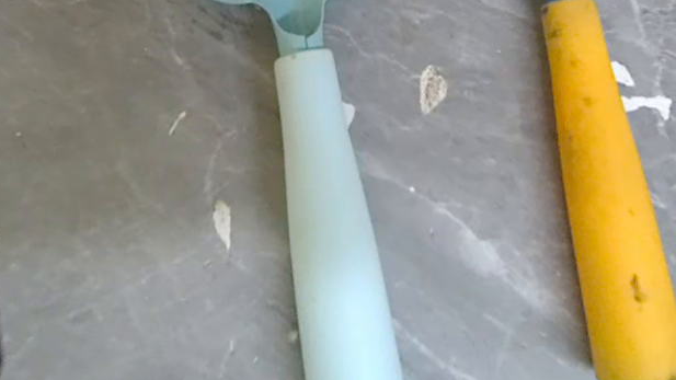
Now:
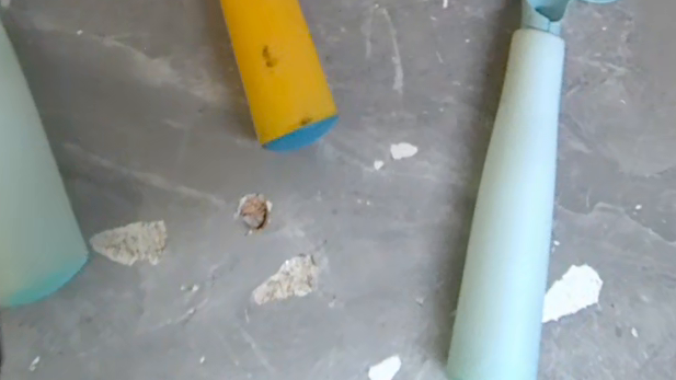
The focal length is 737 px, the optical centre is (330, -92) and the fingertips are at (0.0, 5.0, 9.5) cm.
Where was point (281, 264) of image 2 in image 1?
out of view
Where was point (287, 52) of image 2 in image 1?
[652, 287]
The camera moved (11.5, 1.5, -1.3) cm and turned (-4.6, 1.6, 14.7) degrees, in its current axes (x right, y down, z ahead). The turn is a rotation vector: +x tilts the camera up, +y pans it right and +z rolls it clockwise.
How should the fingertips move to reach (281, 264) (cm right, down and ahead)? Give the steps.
In image 1: out of view, so can't triangulate
Estimated depth ≈ 22.4 cm
Right of the camera ≈ -1.5 cm
Down from the camera ≈ 10.2 cm
Offset = (right, down, depth) - fingertips = (-1.5, 10.2, 22.4) - (0.0, 5.0, 9.5) = (-1.5, 5.2, 12.9) cm
Between the fingers? no
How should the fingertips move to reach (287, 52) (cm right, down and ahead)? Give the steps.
In image 1: (652, 287)
Lens distortion: small
Corrected for the turn = (652, 287) rotated by (4.6, -1.6, -14.7) degrees = (692, 125)
Shift in x = 692 - 287 = 405 px
Pixels from centre = 692 - 330 = 362 px
Depth = (focal length × move right - pixels from centre × move ahead) / shift = (737 × 11.5 - 362 × (-1.3)) / 405 = (8475.5 - (-470.6)) / 405 = 8946.1 / 405 = 22.1 cm
Right of the camera ≈ -1.3 cm
Down from the camera ≈ 4.0 cm
Offset = (right, down, depth) - fingertips = (-1.3, 4.0, 22.1) - (0.0, 5.0, 9.5) = (-1.3, -1.0, 12.6) cm
Between the fingers? no
